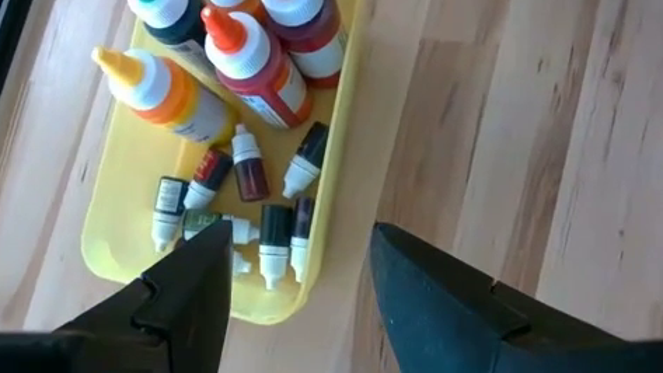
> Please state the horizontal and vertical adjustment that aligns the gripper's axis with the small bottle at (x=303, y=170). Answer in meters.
Right by 0.01 meters, down by 0.04 meters
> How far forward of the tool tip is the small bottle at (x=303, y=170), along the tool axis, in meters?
0.16 meters
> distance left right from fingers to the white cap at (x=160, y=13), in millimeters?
Left by 64 millimeters
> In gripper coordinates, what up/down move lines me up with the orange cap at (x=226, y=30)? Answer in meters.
Up by 0.04 meters
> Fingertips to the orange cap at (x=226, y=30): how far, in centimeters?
11 centimeters
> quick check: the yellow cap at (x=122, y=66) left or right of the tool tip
Left
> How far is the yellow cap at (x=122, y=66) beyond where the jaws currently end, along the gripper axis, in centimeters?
11 centimeters
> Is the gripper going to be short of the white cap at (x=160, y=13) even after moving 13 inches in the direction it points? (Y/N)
N
